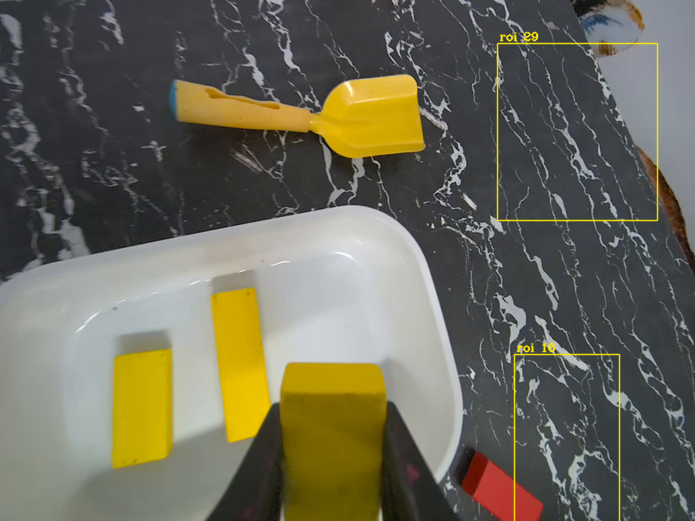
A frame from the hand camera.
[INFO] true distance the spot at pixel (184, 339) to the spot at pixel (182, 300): 2.5 centimetres
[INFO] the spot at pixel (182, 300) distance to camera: 19.7 centimetres
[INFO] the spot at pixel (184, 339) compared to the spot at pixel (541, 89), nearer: the spot at pixel (184, 339)
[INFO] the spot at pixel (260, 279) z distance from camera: 21.4 centimetres
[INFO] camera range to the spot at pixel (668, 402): 31.6 centimetres
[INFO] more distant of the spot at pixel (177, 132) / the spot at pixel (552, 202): the spot at pixel (552, 202)
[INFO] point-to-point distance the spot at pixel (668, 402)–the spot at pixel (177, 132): 51.8 centimetres
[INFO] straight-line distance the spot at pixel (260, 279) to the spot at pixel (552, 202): 30.0 centimetres
